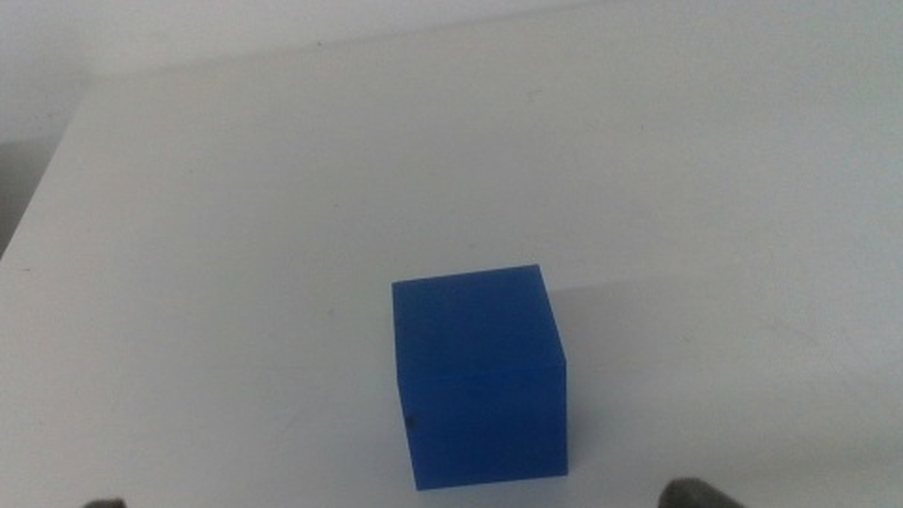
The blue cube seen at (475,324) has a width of 45mm.
